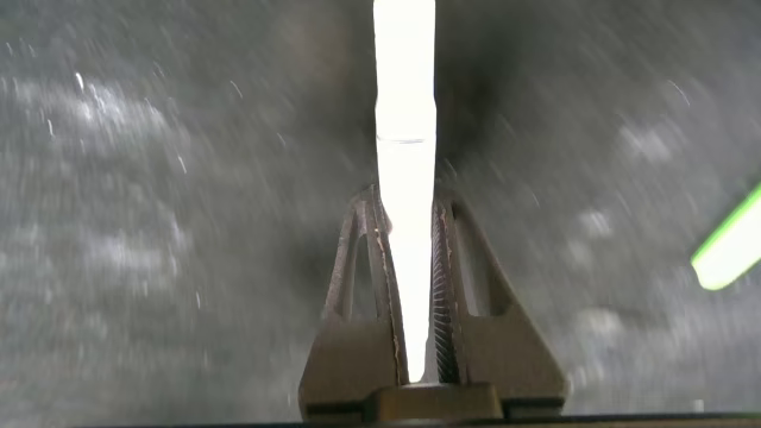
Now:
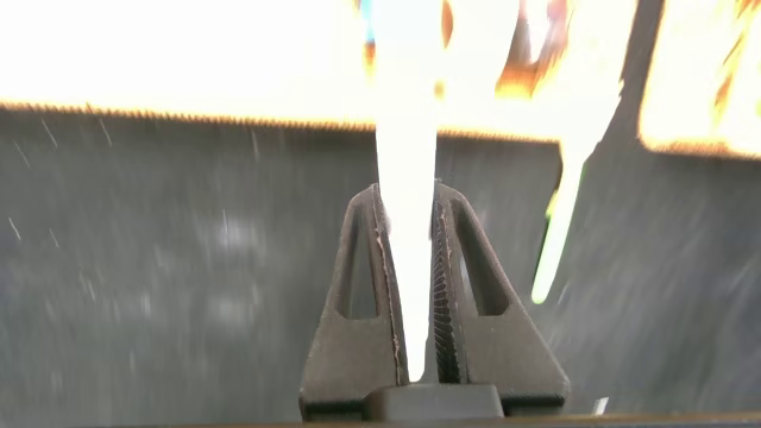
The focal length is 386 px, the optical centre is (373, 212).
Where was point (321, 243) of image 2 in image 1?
[312, 132]
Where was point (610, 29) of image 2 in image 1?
out of view
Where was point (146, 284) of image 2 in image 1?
out of view
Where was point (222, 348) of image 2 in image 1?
[128, 302]
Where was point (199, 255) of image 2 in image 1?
[30, 133]
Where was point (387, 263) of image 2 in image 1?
on the gripper
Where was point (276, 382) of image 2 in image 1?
[231, 350]
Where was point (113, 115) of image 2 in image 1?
out of view
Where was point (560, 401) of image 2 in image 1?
on the gripper
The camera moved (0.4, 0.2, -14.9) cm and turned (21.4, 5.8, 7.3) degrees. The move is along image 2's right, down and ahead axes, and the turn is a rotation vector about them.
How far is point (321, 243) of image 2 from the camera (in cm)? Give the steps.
Same point in image 1: (312, 132)
Lens distortion: small
With the camera's turn undone = (312, 132) rotated by (-21.4, -5.8, -7.3) degrees = (270, 289)
Shift in x = 270 − 321 = -51 px
Pixels from centre = 270 − 373 = -103 px
Depth = (focal length × move right − pixels from centre × move ahead) ÷ shift = (386 × 0.4 − (-103) × (-14.9)) ÷ (-51) = (154.4 − 1534.7) ÷ (-51) = -1380.3 ÷ (-51) = 27.1 cm
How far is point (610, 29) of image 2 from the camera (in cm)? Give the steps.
Same point in image 1: out of view, so can't triangulate
Estimated depth ≈ 22.3 cm
